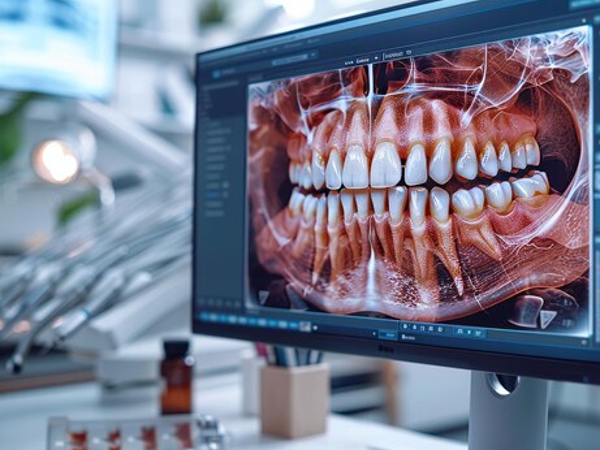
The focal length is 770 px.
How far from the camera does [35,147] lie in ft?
5.11

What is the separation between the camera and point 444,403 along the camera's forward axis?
313cm

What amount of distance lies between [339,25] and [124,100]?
226 cm

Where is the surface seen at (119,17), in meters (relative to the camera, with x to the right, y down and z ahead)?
(-0.67, -0.77, 2.85)

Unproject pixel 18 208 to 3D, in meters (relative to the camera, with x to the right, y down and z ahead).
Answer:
(-1.00, -0.06, 2.77)

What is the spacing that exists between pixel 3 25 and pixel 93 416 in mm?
1536

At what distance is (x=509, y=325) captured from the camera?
643mm

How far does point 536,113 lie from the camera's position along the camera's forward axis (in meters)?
0.63

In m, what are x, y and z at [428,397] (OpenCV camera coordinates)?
(0.52, 0.69, 3.05)

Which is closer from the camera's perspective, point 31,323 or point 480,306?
point 480,306

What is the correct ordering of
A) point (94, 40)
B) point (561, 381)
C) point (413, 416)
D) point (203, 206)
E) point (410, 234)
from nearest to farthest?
point (561, 381) < point (410, 234) < point (203, 206) < point (94, 40) < point (413, 416)

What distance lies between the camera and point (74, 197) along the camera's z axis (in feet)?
9.45

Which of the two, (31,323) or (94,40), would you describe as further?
(94,40)

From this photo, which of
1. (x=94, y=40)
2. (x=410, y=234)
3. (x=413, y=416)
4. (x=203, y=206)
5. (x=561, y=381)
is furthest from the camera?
(x=413, y=416)

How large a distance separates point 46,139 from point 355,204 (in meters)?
0.98

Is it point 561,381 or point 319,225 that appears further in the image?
point 319,225

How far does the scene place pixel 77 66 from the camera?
8.00 feet

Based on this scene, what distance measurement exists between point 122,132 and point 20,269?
49cm

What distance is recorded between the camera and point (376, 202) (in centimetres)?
74

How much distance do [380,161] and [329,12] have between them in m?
0.42

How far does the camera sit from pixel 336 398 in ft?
8.41

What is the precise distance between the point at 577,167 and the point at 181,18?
8.93 feet

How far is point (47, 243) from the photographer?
55.5 inches
